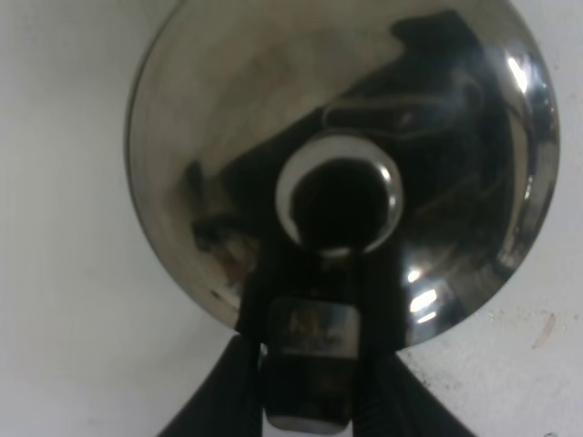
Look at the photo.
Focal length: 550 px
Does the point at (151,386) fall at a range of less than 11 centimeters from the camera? No.
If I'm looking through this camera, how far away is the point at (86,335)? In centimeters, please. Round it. About 20 centimeters.
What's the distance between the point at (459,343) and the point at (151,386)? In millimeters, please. About 112 millimeters.
